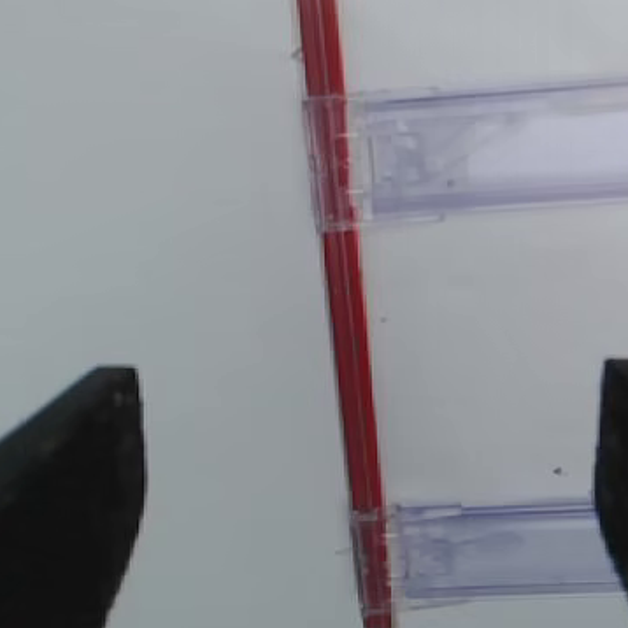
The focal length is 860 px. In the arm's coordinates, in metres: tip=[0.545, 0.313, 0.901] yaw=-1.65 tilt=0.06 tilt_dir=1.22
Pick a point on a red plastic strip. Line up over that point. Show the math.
Red plastic strip: pixel (330, 214)
Spot straight below the gripper: (390, 163)
Error right in the picture ≈ -0.017 m
Error up in the picture ≈ -0.015 m
Picture right, in the arm's axes = (cos(yaw), sin(yaw)) = (cos(-1.65), sin(-1.65)) = (-0.079, -0.997)
Picture up, in the arm's axes = (-sin(yaw), cos(yaw)) = (0.997, -0.079)
Move = error right × picture right + error up × picture up = -0.017 × (-0.079, -0.997) + (-0.015) × (0.997, -0.079) = (-0.014, 0.018) m
Target = tip + move = (0.545, 0.313) + (-0.014, 0.018) = (0.531, 0.331) m
Distance to move = √((-0.014)² + 0.018²) = 0.023 m
Already lined up (within 0.02 m)? 0.023 ≥ 0.02, so no
